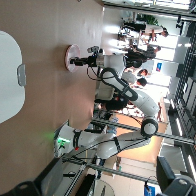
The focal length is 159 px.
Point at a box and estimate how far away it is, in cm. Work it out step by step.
Pixel: (3, 77)
Endpoints: (7, 33), (7, 119)
Size in the image = 119 - 33 = 86 px
Real size ~ 23.3 cm
Depth = focal length * real size / size in the image = 159 * 23.3 / 86 = 43.1 cm
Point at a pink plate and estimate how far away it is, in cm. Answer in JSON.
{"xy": [69, 56], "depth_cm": 101.3}
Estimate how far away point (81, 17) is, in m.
1.081
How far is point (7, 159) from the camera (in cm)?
67.4
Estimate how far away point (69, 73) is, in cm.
107.8
